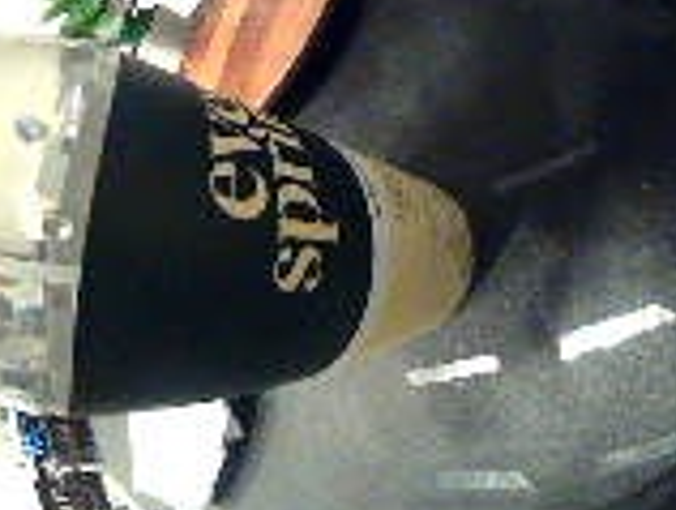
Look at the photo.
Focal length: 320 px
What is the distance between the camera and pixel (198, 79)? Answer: 29.4cm
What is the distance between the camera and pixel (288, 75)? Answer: 19.1cm
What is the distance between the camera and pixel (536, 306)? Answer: 13.2cm
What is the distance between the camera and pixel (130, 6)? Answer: 26.5cm
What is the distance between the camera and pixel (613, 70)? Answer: 10.0cm
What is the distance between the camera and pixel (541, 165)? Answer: 12.8cm
